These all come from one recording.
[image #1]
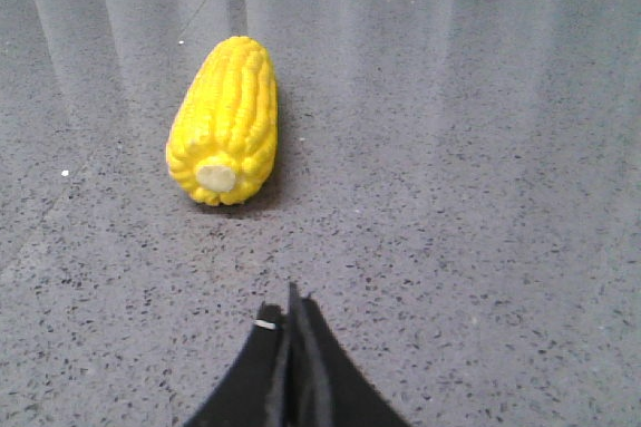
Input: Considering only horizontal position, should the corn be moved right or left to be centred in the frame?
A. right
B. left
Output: A
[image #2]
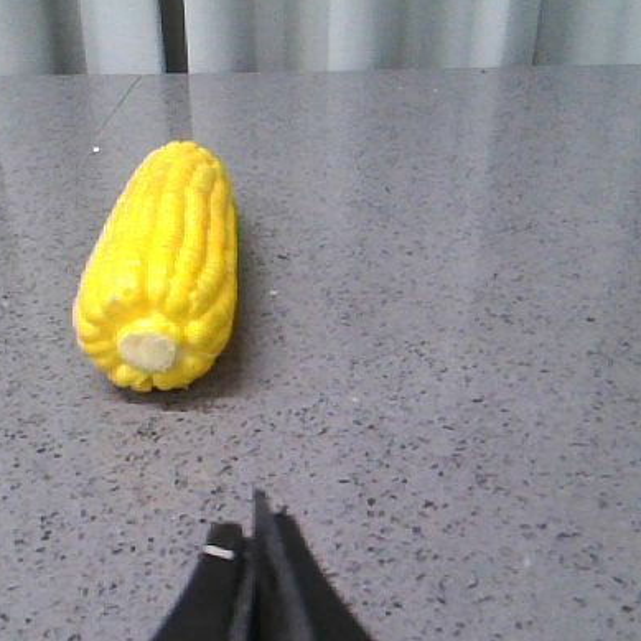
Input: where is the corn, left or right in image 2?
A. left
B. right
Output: A
